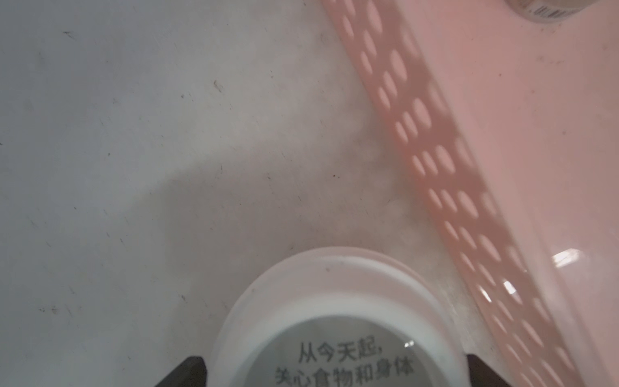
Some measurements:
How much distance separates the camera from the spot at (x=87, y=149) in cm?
14 centimetres.
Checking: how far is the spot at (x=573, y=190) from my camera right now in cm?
13 centimetres.
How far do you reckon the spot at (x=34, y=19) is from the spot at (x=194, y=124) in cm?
9 centimetres.
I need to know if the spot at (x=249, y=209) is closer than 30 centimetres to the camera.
Yes.
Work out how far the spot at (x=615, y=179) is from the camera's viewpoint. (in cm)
13 centimetres.
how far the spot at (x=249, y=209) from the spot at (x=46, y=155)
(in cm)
11 centimetres.
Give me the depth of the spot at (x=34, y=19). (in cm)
14 centimetres.
